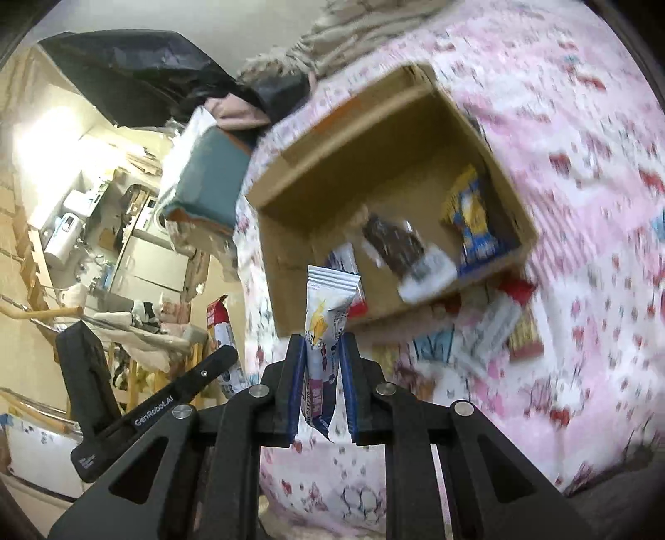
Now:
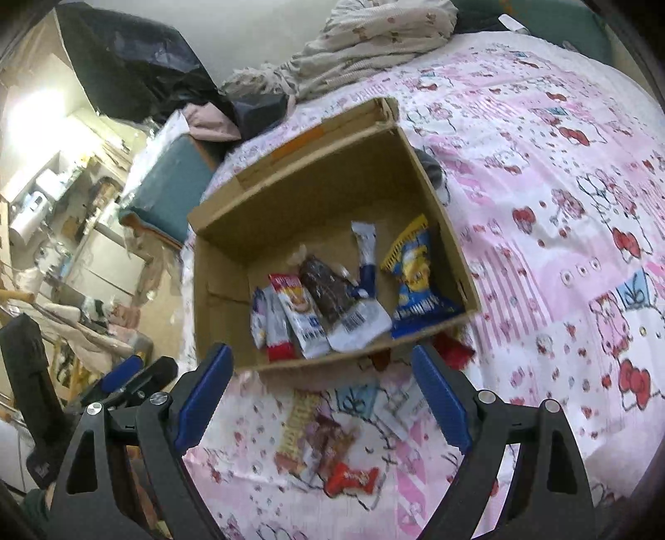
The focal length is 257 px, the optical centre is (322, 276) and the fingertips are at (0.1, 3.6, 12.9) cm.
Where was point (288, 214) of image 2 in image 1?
[345, 179]
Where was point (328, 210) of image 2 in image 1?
[379, 174]
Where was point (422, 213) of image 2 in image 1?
[470, 164]
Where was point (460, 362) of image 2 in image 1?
[525, 298]
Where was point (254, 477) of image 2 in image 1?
[338, 440]
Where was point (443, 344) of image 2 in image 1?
[507, 283]
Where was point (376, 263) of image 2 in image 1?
[435, 215]
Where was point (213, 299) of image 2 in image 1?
[283, 271]
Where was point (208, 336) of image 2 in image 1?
[282, 306]
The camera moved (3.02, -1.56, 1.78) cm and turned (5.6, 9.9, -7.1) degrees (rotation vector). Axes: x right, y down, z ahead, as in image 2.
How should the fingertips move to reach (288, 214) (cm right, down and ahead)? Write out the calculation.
In image 1: (345, 179)
Lens distortion: too large to triangulate
Depth by eye ~ 31.6 cm
Right of the camera ~ -4.2 cm
Down from the camera ~ -7.9 cm
Offset = (right, down, depth) - fingertips = (-4.2, -7.9, 31.6) - (0.1, 3.6, 12.9) = (-4.3, -11.5, 18.7) cm
Is that point where the fingertips would close? no
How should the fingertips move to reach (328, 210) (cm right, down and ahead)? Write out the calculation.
In image 1: (379, 174)
Lens distortion: too large to triangulate
Depth by eye ~ 32.2 cm
Right of the camera ~ 0.8 cm
Down from the camera ~ -8.5 cm
Offset = (right, down, depth) - fingertips = (0.8, -8.5, 32.2) - (0.1, 3.6, 12.9) = (0.7, -12.1, 19.3) cm
Is that point where the fingertips would close? no
